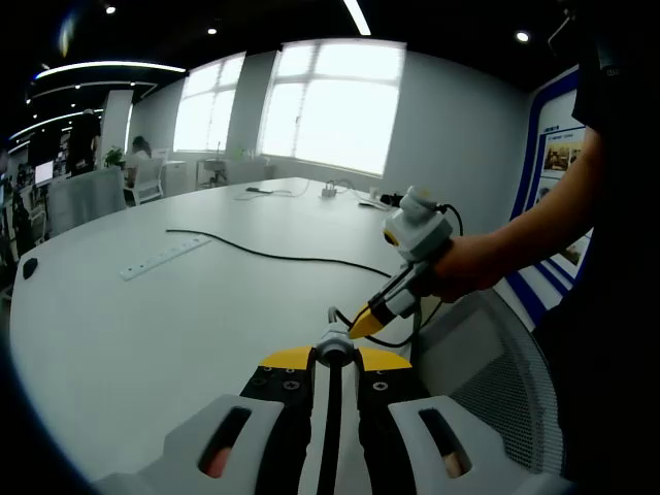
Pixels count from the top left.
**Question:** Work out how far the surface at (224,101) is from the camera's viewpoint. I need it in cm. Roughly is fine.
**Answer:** Somewhere near 274 cm.

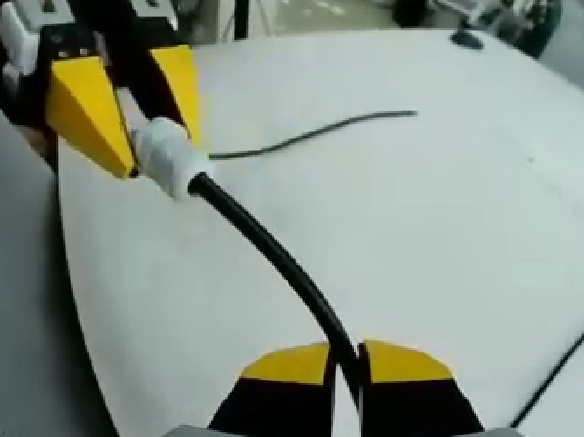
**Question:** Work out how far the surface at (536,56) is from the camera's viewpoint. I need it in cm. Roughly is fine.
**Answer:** Somewhere near 191 cm.

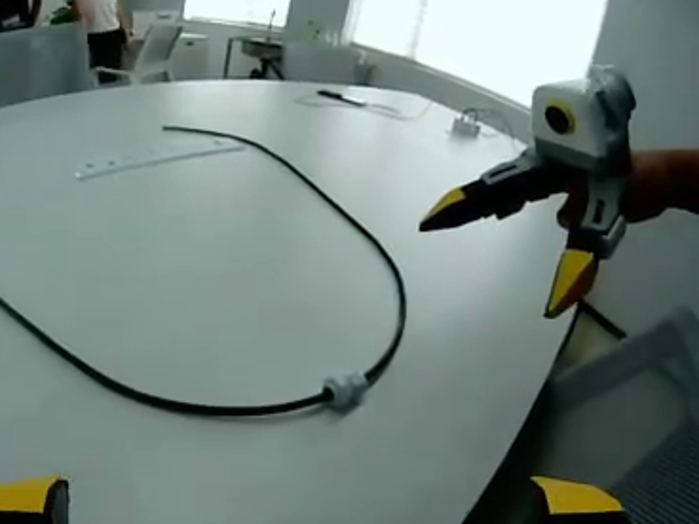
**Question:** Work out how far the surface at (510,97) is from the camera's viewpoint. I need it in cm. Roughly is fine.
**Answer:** Somewhere near 234 cm.

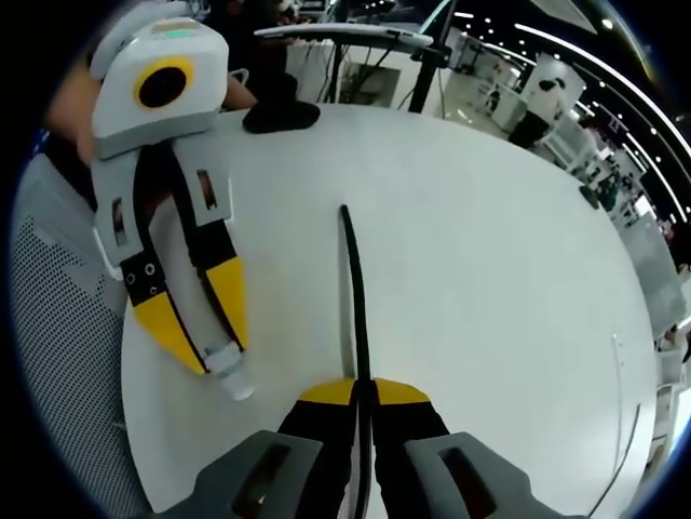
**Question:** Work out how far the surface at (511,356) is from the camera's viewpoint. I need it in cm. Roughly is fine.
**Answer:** Somewhere near 14 cm.

